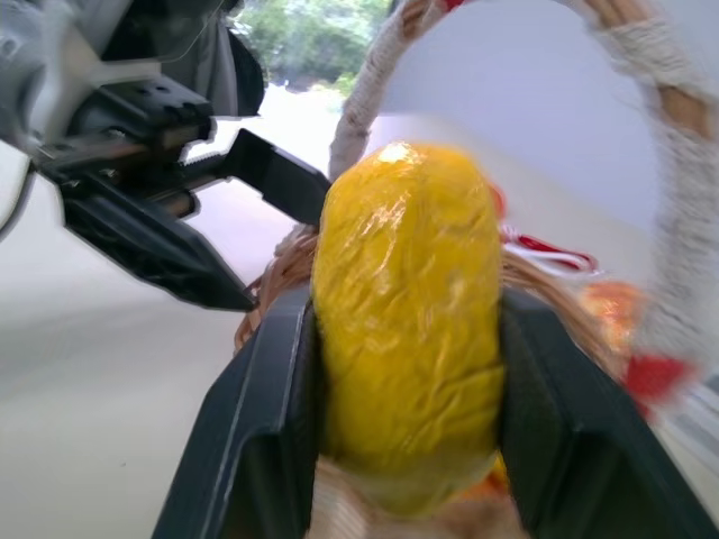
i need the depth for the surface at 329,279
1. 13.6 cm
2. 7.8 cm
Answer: 2
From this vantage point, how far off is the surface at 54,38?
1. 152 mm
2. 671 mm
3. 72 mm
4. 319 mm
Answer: 1
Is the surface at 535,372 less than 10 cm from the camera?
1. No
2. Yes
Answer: 2
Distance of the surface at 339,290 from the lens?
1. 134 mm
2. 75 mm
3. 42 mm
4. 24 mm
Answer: 2
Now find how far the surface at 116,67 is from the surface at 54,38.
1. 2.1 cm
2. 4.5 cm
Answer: 1
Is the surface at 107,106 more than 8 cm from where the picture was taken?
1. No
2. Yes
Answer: 2
